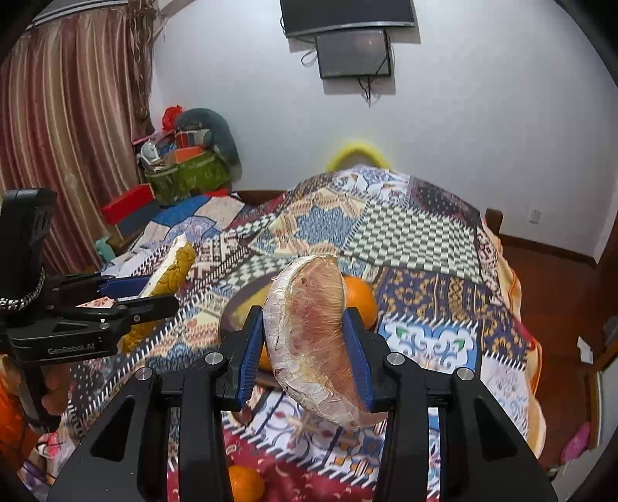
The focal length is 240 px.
Query: Assess if pixel column 106, row 230 is at a larger distance from the camera than pixel column 311, row 316. Return a boolean.
Result: true
Query: Compute the norm of the vector from pixel column 106, row 230 to the peeled pomelo segment @ column 313, row 340. Give it in centimeters. Number only.
Result: 190.9
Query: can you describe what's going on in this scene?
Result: a black gripper with blue pads is holding a big piece of citrus over a bed with a patchwork-style cover. there's a plate and some orange fruit on the bed, and another gripper on the left is by a corn cob. behind it all are striped curtains, a pile of stuff and a plain wall with dark screens on it.
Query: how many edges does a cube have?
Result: twelve edges
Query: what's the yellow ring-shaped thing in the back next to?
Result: it's next to the pale wall, just behind the far end of the bed.
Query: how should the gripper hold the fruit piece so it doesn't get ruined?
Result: gently, with light even pressure
Query: the depth at pixel column 295, row 233 (centimeters)? Number only.
Result: 48.6
